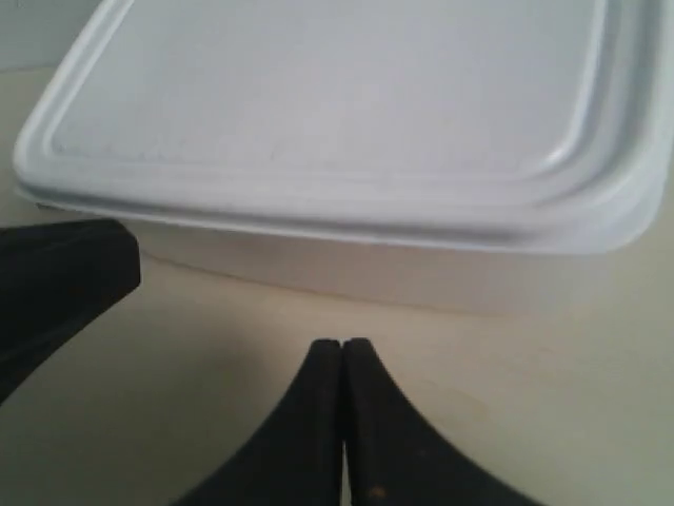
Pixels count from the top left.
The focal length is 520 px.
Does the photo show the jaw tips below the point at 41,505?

No.

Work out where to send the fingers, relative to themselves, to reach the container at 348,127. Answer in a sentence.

For the tool tip to get to the container at 348,127, move it 0.002 meters right, 0.052 meters up and 0.037 meters forward.

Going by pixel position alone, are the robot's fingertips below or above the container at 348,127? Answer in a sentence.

In the image, the robot's fingertips are below the container at 348,127.

